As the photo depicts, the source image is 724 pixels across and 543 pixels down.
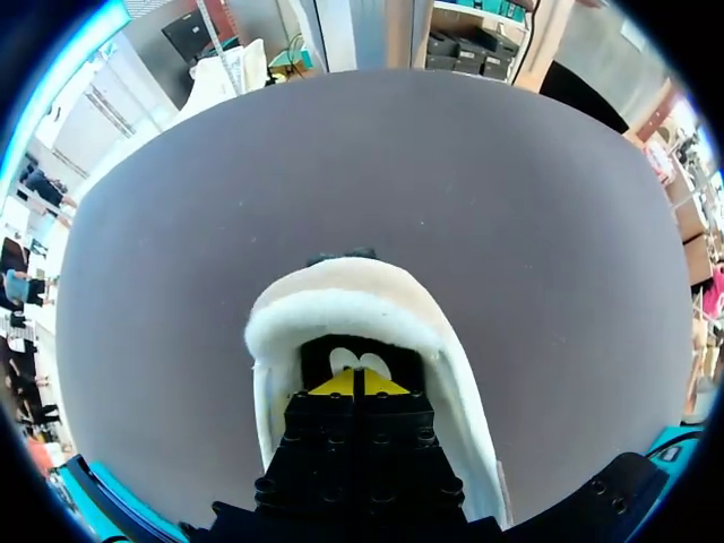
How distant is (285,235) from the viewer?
7.27 inches

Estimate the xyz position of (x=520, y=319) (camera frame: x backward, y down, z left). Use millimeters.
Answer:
(-153, 33, -125)

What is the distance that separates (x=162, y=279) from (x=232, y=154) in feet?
0.519

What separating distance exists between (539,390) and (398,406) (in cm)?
14.9

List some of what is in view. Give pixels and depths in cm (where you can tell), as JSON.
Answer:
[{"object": "shoe", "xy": [341, 309]}, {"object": "table", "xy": [509, 226], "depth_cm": 17.3}]

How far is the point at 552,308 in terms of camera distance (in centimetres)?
15.2

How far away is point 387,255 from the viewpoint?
17.3 cm

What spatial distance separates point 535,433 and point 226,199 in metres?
0.355

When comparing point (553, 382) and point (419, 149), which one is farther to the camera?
point (419, 149)

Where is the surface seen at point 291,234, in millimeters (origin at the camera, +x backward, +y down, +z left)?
(-184, -34, 55)

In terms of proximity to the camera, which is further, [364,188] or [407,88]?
[407,88]

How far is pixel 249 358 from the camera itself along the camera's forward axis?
0.162 metres

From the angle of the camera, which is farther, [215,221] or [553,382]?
[215,221]

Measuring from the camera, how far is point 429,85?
0.228 m

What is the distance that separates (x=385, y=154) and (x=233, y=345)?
0.210 m

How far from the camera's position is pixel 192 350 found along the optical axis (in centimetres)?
16.6

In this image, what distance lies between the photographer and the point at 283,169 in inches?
8.02

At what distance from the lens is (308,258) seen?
178 millimetres
